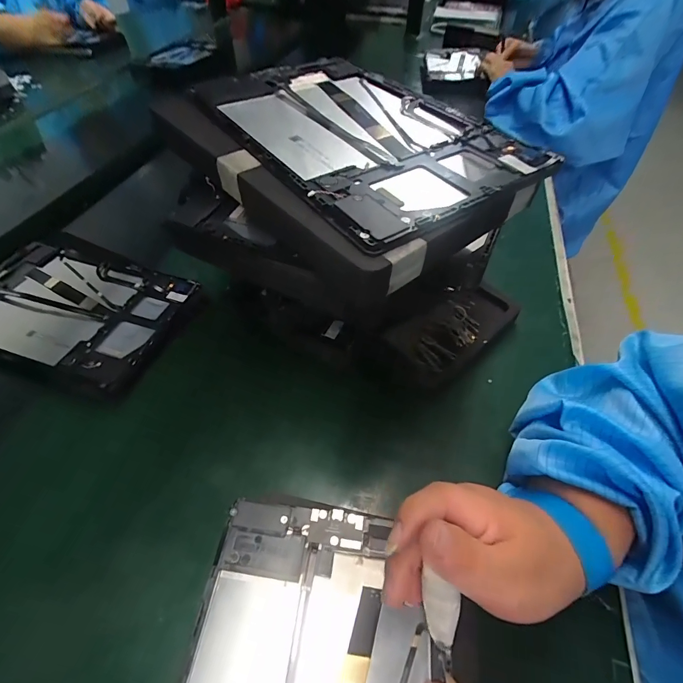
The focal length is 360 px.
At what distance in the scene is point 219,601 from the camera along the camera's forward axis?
0.22 meters

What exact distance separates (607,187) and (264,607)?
3.029 feet

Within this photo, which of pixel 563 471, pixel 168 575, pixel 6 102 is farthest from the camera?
pixel 6 102

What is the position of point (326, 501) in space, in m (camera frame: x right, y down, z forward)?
(-0.012, 0.124, 0.282)

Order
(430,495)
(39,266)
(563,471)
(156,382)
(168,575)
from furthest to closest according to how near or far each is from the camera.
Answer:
(39,266) > (156,382) > (168,575) > (563,471) > (430,495)

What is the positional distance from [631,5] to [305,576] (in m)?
0.92

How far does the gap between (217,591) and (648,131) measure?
0.97 meters

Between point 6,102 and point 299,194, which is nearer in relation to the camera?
point 299,194

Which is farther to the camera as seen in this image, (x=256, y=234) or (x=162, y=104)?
(x=162, y=104)

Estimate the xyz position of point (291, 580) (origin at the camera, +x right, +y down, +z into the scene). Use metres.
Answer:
(-0.031, 0.151, 0.230)

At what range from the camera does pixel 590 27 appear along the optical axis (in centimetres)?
64.5

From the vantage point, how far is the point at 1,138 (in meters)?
0.78

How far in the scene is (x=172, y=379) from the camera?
33.1 cm

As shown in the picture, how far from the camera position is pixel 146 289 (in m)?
0.40

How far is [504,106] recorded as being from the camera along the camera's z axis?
0.71m

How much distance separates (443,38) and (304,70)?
48.25 inches

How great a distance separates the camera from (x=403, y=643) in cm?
21.2

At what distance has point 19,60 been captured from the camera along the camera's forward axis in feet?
3.33

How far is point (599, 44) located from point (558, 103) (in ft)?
0.34

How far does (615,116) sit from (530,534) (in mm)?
746

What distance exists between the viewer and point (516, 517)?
189 millimetres

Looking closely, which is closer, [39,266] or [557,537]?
[557,537]

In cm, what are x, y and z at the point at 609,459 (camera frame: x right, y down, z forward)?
(14.8, 6.5, 20.1)
